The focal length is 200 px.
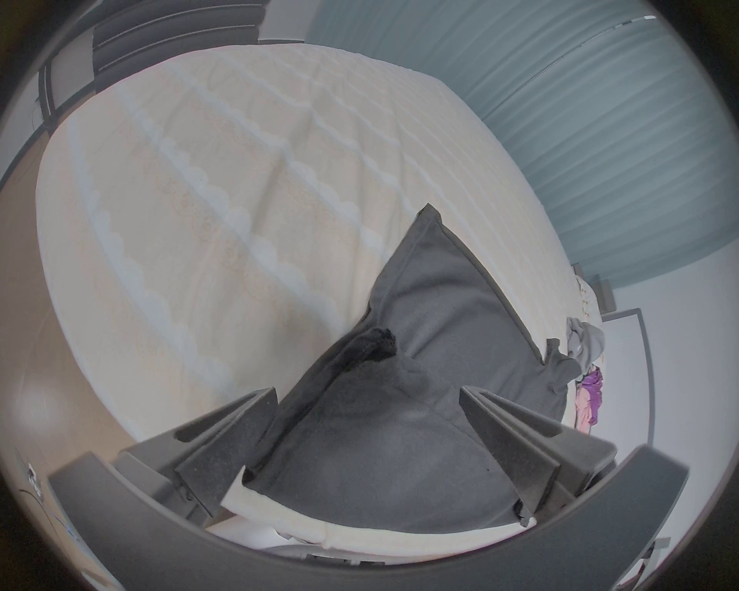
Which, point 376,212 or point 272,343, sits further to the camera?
point 376,212

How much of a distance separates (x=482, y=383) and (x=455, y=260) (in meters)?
0.147

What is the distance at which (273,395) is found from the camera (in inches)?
3.46

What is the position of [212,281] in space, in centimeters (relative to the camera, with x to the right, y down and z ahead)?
(-9.6, -0.9, 10.5)

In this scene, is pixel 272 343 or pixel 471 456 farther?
pixel 471 456

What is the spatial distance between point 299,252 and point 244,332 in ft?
0.215

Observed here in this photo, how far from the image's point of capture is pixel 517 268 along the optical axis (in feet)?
1.084

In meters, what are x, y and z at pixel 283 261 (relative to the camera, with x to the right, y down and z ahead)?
(-0.059, -0.024, 0.131)

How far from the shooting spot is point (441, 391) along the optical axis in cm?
16.3

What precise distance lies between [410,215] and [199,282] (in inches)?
7.89

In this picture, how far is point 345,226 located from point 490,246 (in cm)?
25.4

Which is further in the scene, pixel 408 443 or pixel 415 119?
pixel 415 119

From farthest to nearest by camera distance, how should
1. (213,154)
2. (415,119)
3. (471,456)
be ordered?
(415,119), (471,456), (213,154)

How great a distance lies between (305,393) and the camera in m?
0.115

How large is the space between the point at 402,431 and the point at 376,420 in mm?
27

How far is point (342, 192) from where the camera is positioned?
0.556 ft

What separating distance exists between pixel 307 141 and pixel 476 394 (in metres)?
0.245

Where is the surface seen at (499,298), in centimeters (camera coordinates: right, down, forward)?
(18.8, 0.5, 25.7)

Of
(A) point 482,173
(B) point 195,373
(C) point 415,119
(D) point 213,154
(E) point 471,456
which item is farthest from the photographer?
(A) point 482,173

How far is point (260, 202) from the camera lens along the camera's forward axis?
0.130 metres

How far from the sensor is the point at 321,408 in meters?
0.113

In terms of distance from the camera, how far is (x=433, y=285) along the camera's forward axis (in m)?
0.194

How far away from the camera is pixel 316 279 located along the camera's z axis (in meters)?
0.140
